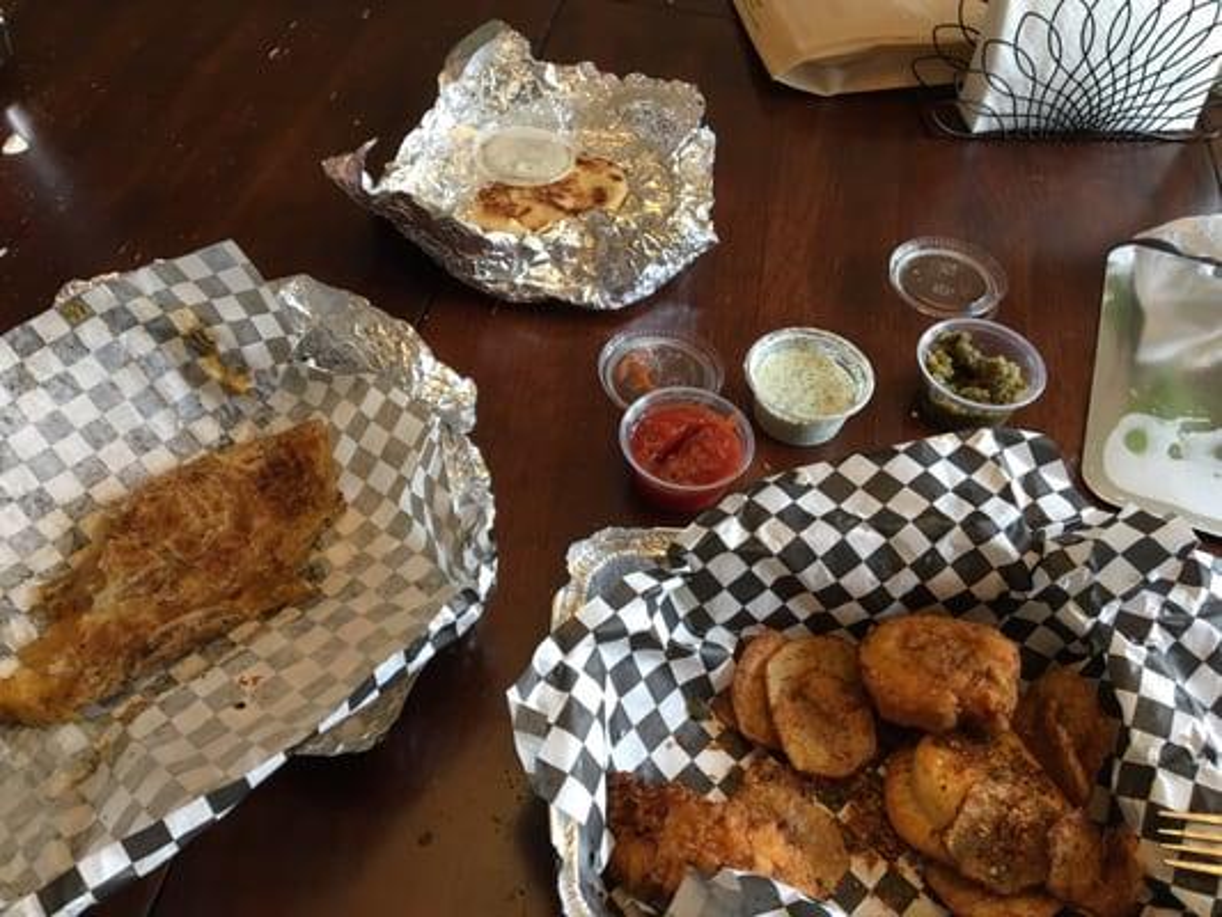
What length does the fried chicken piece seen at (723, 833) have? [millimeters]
Roughly 91 mm.

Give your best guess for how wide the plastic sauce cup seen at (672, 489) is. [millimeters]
Roughly 60 mm.

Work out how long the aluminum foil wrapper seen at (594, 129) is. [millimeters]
Roughly 218 mm.

